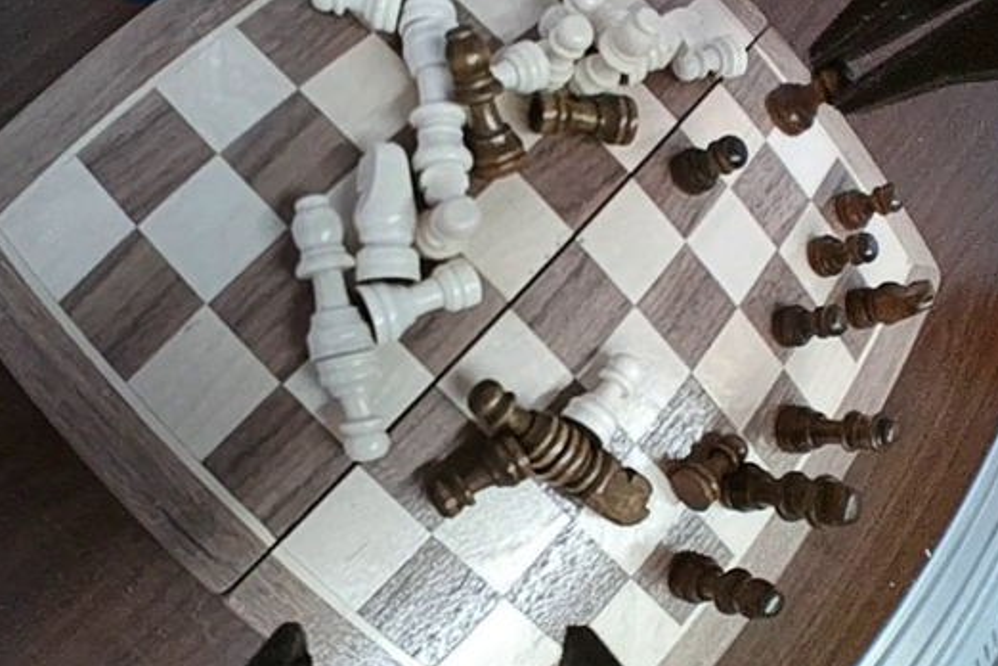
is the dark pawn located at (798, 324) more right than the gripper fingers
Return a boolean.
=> True
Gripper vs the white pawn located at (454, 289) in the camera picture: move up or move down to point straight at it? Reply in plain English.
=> In the gripper's camera frame, the direction toward the white pawn located at (454, 289) is up.
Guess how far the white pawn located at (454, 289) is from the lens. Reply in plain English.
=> The distance between the lens and the white pawn located at (454, 289) is 7 in.
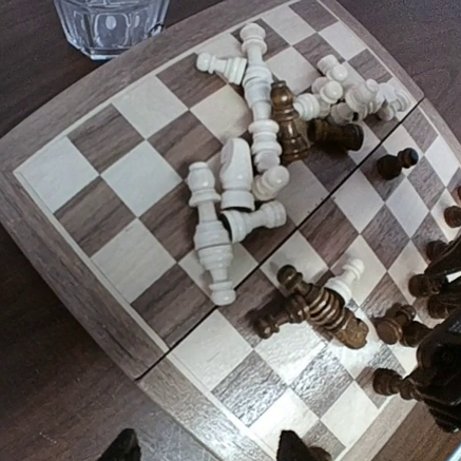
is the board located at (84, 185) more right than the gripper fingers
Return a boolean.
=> False
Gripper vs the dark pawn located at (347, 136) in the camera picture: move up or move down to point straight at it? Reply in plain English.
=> In the gripper's camera frame, the direction toward the dark pawn located at (347, 136) is up.
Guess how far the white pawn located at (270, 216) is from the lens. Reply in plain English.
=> The distance between the lens and the white pawn located at (270, 216) is 7 in.
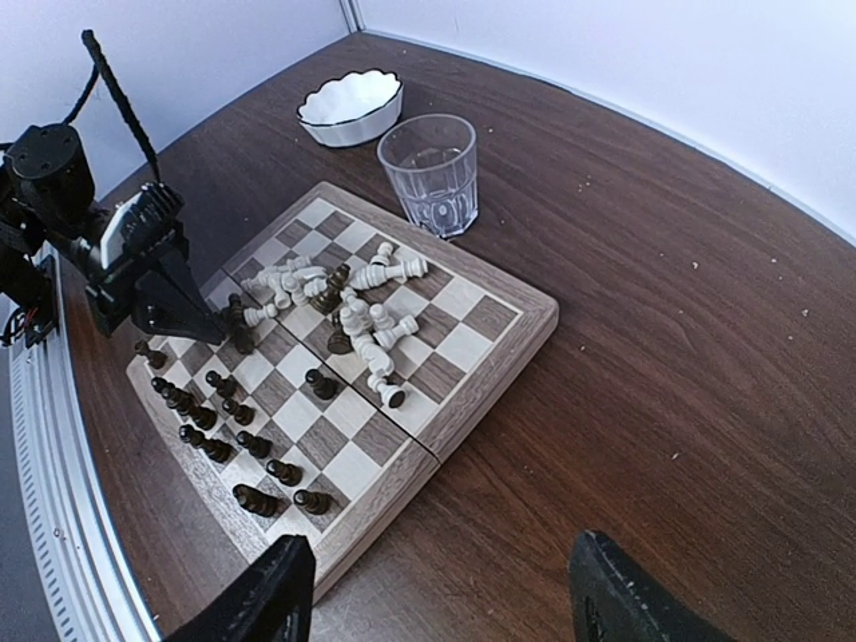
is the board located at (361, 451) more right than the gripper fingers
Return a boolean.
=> False
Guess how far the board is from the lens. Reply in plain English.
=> The distance between the lens and the board is 11 in.
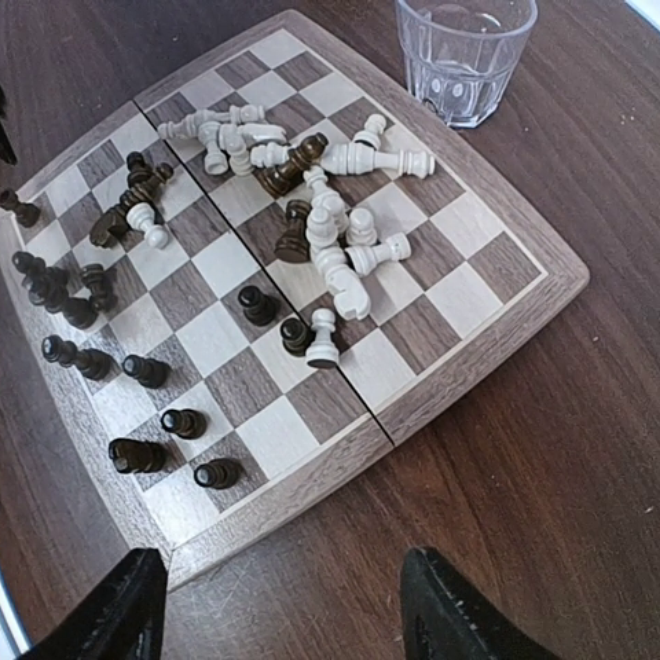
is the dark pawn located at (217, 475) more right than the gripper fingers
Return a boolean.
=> False
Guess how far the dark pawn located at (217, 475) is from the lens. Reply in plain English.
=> The distance between the lens and the dark pawn located at (217, 475) is 8 in.
